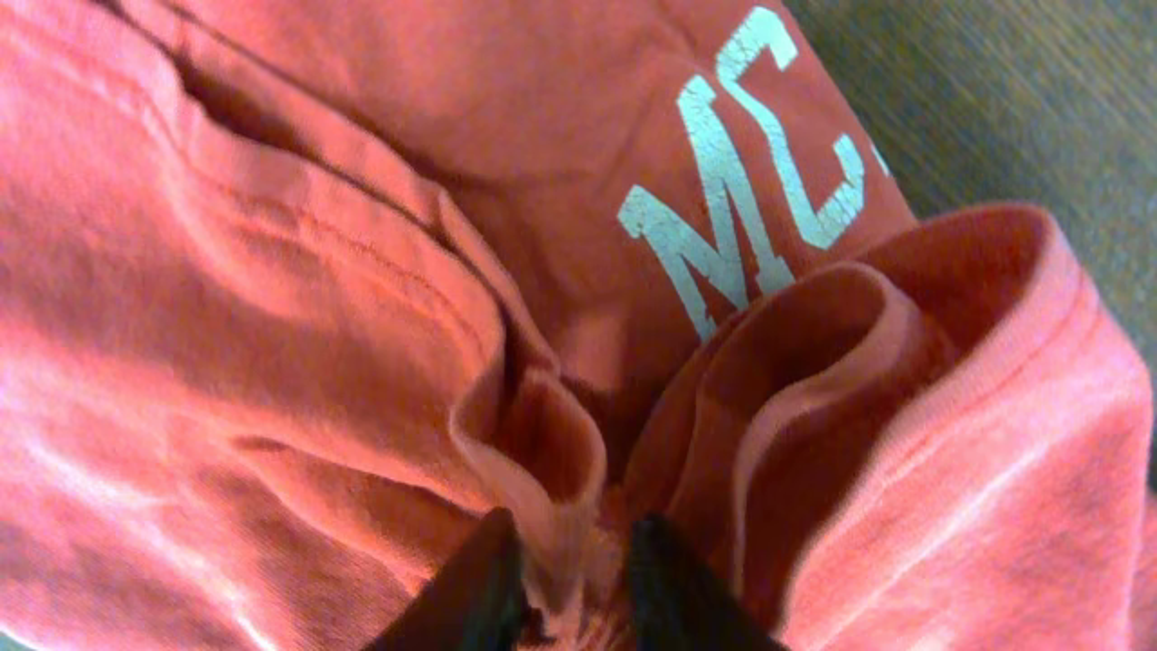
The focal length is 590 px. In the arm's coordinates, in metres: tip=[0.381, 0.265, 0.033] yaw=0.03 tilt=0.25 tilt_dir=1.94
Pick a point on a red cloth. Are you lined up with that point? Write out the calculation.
Red cloth: at (355, 328)
Where the gripper would land: (572, 539)
Gap right in the picture ≈ -0.046 m
Gap up in the picture ≈ 0.028 m
Picture right, in the arm's axes = (cos(yaw), sin(yaw)) = (cos(0.03), sin(0.03)) = (1.000, 0.030)
Picture up, in the arm's axes = (-sin(yaw), cos(yaw)) = (-0.030, 1.000)
Move = gap right * picture right + gap up * picture up = -0.046 * (1.000, 0.030) + 0.028 * (-0.030, 1.000) = (-0.047, 0.027) m
Target = tip + move = (0.381, 0.265) + (-0.047, 0.027) = (0.334, 0.292) m
Distance to move = sqrt((-0.047)^2 + 0.027^2) = 0.054 m
Lined up (within 0.02 m)? 0.054 >= 0.02, so no
